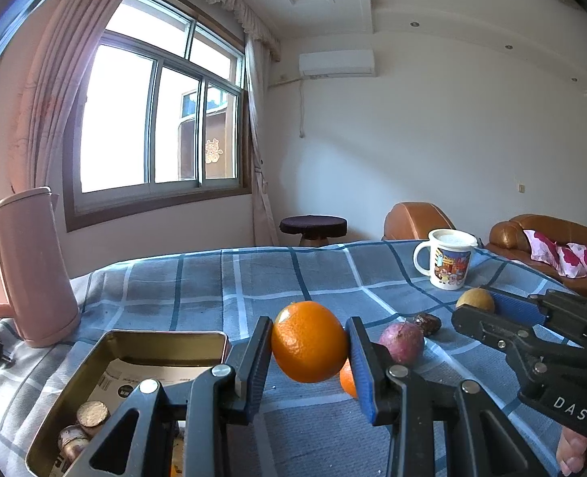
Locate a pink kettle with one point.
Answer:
(26, 268)

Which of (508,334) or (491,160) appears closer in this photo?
(508,334)

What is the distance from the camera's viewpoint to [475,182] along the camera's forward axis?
205.0 cm

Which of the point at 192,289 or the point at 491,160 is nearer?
the point at 192,289

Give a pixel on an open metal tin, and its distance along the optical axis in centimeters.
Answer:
(115, 369), 19.3 centimeters

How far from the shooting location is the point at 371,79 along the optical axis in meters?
2.146

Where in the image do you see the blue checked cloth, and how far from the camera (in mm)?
[232, 288], 386 mm

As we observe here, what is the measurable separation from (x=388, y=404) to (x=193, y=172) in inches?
79.10

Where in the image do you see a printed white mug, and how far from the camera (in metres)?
(450, 264), 0.377 metres

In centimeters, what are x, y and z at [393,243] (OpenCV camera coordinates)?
(21.3, 0.8, 49.8)

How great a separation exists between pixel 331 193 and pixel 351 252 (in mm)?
2190

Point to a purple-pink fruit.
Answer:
(402, 342)

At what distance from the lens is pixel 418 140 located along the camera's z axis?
2161 mm

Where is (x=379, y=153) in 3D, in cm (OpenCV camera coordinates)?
(85.8, -88.6, 232.9)

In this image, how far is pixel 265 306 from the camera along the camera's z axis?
34.8 centimetres

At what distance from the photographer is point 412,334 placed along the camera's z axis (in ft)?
0.677

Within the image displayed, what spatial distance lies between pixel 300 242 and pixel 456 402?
2.295 metres

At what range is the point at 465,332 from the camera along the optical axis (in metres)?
0.112

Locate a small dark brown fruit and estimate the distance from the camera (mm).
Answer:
[427, 323], 264 mm

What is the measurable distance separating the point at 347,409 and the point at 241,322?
18.1 centimetres

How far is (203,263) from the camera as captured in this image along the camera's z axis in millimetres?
417

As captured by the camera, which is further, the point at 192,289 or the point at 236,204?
the point at 236,204

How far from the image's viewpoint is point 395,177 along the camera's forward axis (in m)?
2.334
